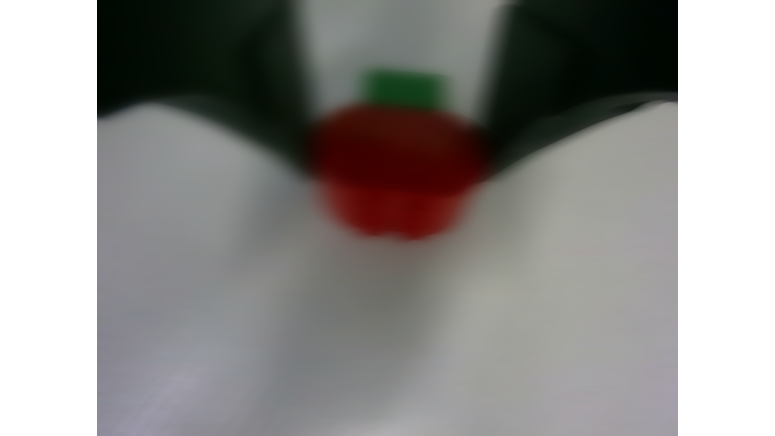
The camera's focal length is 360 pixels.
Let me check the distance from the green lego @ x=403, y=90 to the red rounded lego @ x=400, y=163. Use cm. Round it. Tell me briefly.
They're about 3 cm apart.
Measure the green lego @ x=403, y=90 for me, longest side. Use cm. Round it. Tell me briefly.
I'd guess 3 cm.
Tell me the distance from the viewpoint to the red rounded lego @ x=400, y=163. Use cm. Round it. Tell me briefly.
It's 12 cm away.
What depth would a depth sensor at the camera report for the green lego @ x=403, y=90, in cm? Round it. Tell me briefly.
Roughly 14 cm from the viewpoint.
